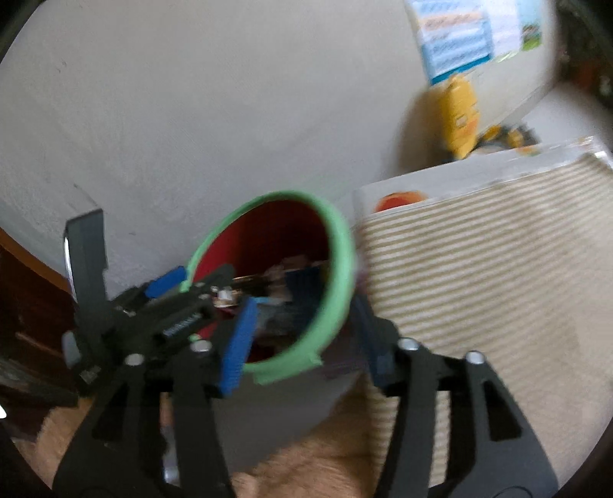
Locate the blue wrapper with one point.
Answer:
(304, 283)

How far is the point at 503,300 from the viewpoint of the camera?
160mm

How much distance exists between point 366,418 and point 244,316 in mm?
204

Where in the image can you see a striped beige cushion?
(478, 287)

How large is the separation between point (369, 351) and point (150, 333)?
0.410 ft

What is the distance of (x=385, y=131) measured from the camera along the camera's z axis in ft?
1.667

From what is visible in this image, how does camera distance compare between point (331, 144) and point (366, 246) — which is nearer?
point (366, 246)

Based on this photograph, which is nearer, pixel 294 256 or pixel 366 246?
pixel 366 246

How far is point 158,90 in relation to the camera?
270 millimetres

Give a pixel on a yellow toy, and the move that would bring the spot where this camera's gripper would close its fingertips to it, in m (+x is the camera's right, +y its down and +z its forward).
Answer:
(462, 114), offset (0.407, -0.362, 0.316)

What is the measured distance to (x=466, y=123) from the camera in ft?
1.529

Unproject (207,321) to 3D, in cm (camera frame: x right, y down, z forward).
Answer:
(-7.2, 6.0, 15.7)

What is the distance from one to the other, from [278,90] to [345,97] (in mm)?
142

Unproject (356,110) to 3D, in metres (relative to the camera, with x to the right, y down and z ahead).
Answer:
(0.111, -0.278, 0.445)

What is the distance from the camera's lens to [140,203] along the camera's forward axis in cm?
39.0

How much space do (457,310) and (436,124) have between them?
596mm

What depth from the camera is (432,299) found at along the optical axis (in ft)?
0.646

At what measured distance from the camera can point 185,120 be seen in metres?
0.329

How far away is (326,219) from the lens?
10.03 inches

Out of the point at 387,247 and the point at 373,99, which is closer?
the point at 387,247

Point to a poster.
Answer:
(475, 34)
